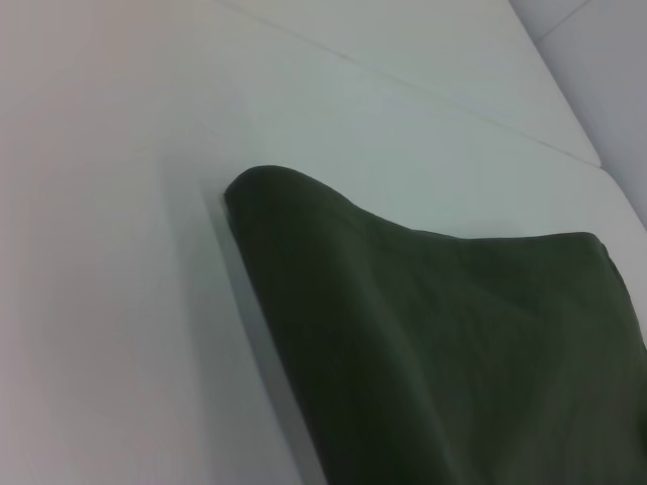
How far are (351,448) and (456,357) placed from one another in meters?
0.09

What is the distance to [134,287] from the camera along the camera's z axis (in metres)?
0.19

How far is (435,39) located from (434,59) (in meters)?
0.04

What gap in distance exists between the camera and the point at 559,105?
0.72 meters

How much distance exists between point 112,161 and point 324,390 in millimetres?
108

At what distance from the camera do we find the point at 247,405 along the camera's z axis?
0.20 metres

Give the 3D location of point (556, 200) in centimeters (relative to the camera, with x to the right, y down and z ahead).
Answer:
(20.0, -3.6, 53.6)

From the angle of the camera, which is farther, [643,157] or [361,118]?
[643,157]

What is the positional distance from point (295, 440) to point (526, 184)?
362 millimetres

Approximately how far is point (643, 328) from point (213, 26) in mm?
421

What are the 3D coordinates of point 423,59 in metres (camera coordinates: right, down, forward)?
(0.079, -0.144, 0.488)

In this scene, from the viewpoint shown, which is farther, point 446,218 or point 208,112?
point 446,218

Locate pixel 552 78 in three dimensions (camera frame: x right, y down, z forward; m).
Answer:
(0.283, -0.203, 0.775)

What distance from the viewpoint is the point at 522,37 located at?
2.541 ft

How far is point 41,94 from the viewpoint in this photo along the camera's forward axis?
0.685 feet

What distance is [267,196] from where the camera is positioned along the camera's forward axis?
234mm

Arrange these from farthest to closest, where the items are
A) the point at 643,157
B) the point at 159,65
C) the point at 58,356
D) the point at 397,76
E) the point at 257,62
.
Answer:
1. the point at 643,157
2. the point at 397,76
3. the point at 257,62
4. the point at 159,65
5. the point at 58,356

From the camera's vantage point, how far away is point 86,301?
181mm

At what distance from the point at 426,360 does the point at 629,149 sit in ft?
1.89

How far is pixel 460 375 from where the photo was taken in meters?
0.27

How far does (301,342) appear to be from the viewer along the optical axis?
216 mm

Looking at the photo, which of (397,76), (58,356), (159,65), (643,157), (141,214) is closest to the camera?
(58,356)

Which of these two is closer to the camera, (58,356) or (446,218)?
(58,356)
